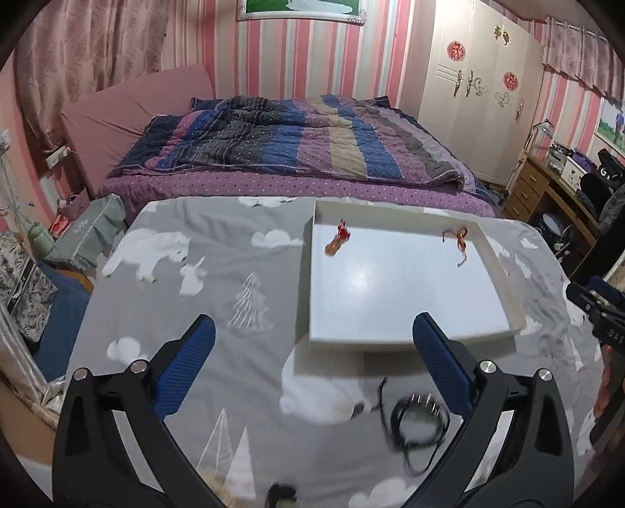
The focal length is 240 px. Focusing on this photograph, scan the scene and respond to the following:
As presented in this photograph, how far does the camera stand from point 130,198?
37.19 inches

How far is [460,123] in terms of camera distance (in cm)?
188.5

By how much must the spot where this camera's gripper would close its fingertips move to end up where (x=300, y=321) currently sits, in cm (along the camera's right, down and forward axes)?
(-1.3, 4.9, 14.5)

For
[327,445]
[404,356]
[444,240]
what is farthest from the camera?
[444,240]

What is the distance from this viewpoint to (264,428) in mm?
184

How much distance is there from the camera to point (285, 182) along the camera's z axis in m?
1.003

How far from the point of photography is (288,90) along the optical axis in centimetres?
227.8

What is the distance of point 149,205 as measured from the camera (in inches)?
16.05

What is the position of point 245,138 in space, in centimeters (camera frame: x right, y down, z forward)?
(-37.3, -62.2, 122.1)

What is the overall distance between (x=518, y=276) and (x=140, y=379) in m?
0.551

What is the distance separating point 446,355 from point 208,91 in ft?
9.772

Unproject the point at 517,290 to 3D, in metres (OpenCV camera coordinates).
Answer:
(0.384, 0.077, 0.324)

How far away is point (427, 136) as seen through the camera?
153.0cm

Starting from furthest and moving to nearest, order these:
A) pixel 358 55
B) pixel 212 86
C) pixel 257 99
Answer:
pixel 212 86 > pixel 358 55 > pixel 257 99

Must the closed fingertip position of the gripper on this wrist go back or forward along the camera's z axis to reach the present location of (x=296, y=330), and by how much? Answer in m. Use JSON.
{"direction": "forward", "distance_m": 0.136}

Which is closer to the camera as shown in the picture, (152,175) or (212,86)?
(152,175)

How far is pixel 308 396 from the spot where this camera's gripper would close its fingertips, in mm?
141

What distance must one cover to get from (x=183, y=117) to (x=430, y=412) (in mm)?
1770

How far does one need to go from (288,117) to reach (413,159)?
0.837 metres

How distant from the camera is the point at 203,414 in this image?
18.4 cm

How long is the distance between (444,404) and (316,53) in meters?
2.880

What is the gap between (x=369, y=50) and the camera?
1.901 meters

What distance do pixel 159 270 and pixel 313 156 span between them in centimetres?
92.6

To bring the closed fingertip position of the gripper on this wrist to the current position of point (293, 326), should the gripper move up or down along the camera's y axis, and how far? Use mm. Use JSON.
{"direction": "down", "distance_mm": 54}

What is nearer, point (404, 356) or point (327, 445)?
point (327, 445)

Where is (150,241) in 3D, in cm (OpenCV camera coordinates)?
(-26.9, -1.4, 33.9)

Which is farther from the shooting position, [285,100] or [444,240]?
[285,100]
